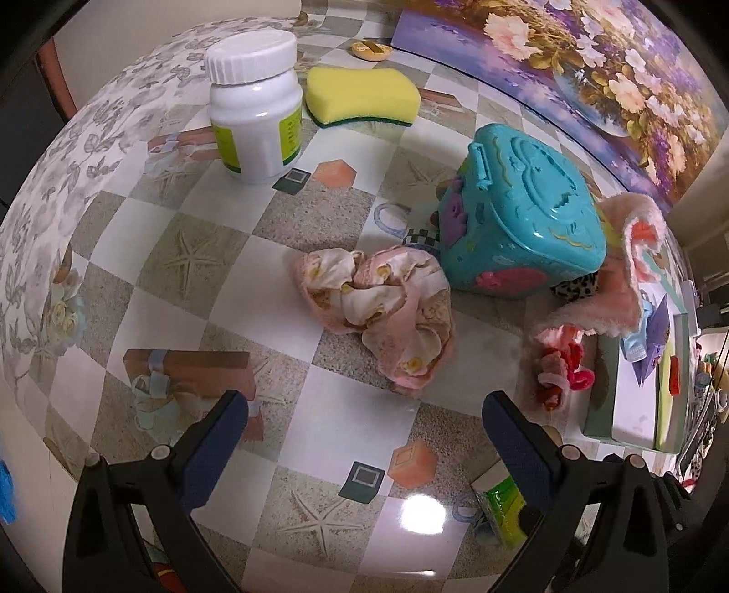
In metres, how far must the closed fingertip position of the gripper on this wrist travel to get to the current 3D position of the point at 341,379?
0.025

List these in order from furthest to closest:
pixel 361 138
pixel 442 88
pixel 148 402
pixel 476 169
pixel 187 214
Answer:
pixel 442 88 > pixel 361 138 > pixel 187 214 > pixel 148 402 > pixel 476 169

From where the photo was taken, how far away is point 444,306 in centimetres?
15.2

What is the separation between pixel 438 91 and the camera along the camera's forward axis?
0.796 feet

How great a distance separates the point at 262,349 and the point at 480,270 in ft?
0.419

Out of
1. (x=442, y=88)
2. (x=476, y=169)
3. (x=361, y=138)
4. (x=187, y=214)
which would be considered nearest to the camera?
(x=476, y=169)

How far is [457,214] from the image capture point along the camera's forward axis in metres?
0.145

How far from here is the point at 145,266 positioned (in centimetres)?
14.7

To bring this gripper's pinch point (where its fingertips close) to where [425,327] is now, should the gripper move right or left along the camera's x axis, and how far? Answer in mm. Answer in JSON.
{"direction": "right", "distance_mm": 34}

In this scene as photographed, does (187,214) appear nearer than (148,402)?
No

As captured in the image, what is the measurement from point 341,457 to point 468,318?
0.117 metres

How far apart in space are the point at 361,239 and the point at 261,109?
10.3 centimetres

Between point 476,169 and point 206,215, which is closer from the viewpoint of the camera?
point 476,169

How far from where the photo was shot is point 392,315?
0.436 ft

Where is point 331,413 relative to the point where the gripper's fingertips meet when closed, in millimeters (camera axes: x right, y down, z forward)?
(-18, 21, 17)

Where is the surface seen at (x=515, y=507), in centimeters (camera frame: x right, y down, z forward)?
(9.2, 11.8, 12.1)

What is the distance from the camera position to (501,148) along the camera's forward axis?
0.343 feet

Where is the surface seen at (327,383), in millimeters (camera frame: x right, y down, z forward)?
(-20, 39, 151)

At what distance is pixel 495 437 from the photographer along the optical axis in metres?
0.093

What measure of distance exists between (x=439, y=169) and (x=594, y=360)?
21.9 centimetres

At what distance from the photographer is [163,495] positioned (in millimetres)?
45

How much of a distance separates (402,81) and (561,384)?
0.924 feet

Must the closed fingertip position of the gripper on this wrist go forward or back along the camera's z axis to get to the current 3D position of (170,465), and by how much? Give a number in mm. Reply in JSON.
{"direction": "back", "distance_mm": 74}

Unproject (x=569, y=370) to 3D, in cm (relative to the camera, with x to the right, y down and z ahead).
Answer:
(14.6, 4.0, 15.6)

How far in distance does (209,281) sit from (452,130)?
0.253m

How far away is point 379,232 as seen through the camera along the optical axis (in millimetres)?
180

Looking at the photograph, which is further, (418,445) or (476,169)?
(418,445)
